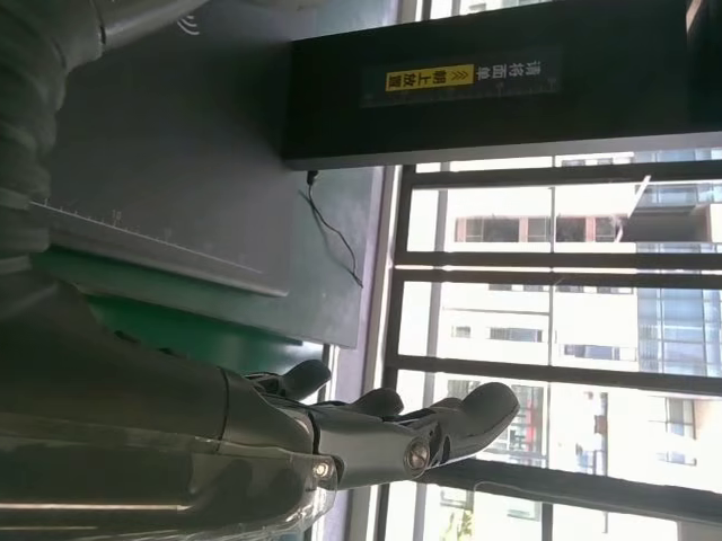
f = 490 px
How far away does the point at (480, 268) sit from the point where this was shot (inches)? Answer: around 115.6in
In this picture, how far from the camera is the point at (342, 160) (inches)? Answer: around 20.5in
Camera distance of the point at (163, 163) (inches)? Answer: around 14.8in
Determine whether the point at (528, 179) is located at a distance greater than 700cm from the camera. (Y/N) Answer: N
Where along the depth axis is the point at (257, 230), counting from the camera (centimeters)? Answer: around 49.6cm
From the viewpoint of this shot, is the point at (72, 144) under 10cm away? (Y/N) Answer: N
